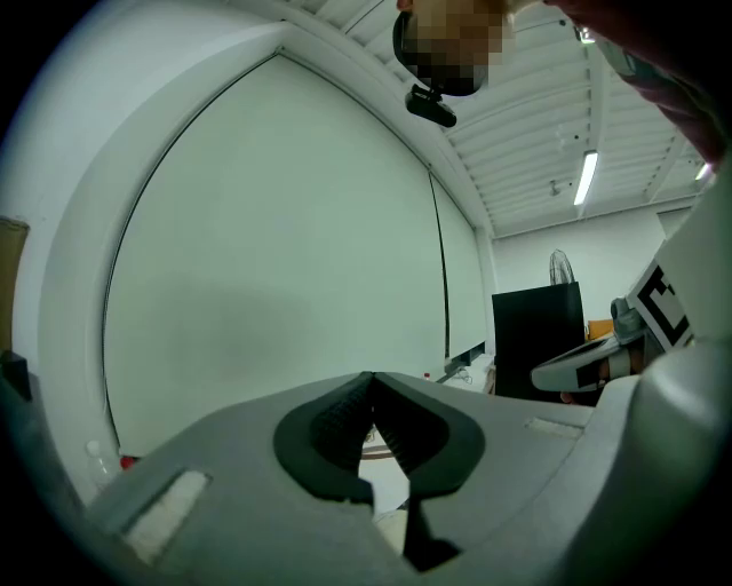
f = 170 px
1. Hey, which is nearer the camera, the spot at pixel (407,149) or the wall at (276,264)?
The wall at (276,264).
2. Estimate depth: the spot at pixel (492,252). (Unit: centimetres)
279.1 centimetres.
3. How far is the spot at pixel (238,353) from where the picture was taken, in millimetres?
382 millimetres.
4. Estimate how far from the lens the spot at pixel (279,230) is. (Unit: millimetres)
504 millimetres.
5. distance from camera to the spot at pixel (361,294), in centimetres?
72.2 centimetres.
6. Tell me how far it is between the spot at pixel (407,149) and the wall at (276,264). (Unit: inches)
65.9 inches.
